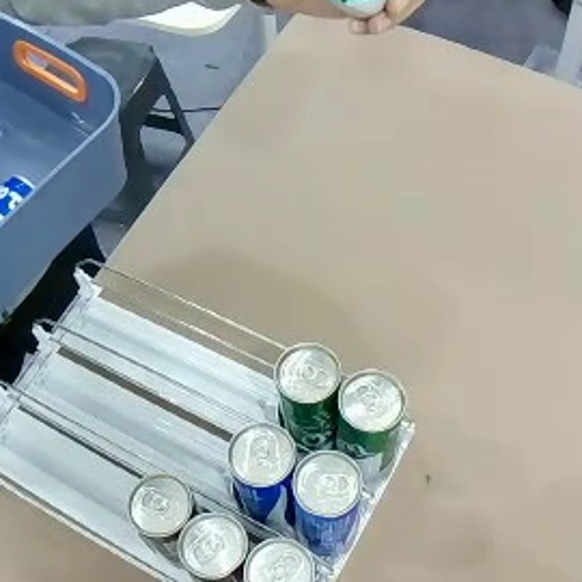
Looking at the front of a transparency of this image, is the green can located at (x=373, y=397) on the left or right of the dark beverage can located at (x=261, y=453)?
right

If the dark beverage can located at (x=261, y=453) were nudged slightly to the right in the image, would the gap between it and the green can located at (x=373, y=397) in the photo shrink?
yes

